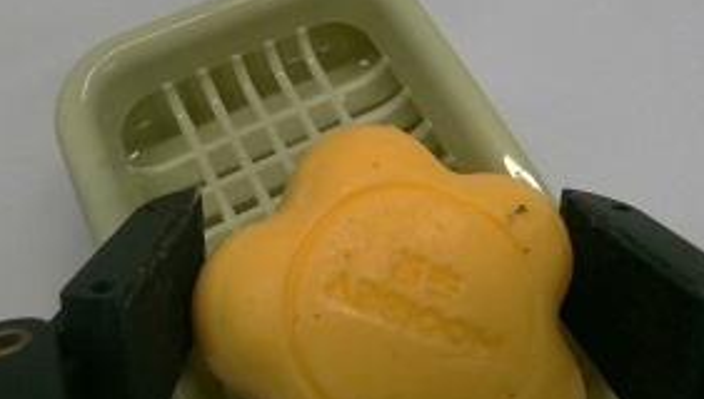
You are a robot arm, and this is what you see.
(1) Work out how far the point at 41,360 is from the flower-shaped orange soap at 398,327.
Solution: 4.1 cm
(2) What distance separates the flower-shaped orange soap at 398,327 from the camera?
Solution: 6.6 cm
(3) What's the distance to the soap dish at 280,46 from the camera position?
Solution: 13.3 cm
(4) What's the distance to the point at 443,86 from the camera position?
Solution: 12.1 cm
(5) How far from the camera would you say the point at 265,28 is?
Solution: 12.8 cm
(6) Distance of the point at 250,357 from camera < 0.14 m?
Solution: yes
